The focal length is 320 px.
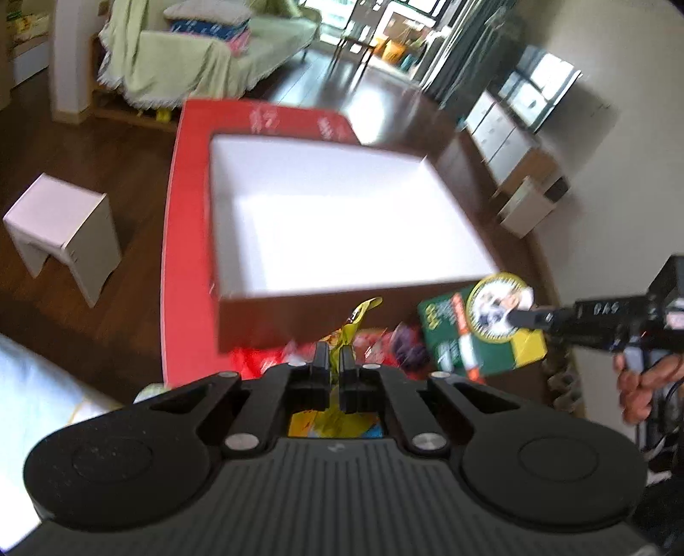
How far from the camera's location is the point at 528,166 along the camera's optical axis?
208.9cm

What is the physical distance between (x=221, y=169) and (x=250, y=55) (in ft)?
5.304

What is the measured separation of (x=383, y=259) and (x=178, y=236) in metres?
0.297

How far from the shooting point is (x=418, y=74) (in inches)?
145.08

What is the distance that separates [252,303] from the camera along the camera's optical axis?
0.239m

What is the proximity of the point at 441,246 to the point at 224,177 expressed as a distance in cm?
33.9

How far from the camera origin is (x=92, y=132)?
1.251 meters

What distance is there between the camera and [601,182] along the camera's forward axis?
1.578 meters

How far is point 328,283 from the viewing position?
16.50 inches

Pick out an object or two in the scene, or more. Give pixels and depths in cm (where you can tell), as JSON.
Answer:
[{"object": "green card packet", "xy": [483, 330], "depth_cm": 28.4}, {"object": "yellow wrapper", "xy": [357, 319]}, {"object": "sofa", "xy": [192, 55], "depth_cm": 108.9}, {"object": "white-lined box", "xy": [342, 222], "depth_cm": 49.4}]

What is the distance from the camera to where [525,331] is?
26.2cm

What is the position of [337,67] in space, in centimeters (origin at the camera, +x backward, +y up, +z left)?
(-312.0, 242.6, 3.9)

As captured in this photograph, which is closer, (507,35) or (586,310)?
(586,310)

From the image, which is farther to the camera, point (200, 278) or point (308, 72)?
point (308, 72)

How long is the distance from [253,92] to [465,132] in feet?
8.017

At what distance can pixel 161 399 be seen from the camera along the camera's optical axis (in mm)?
71

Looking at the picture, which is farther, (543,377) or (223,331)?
(543,377)

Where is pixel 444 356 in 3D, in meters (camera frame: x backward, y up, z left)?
(-0.300, -0.078, -0.101)
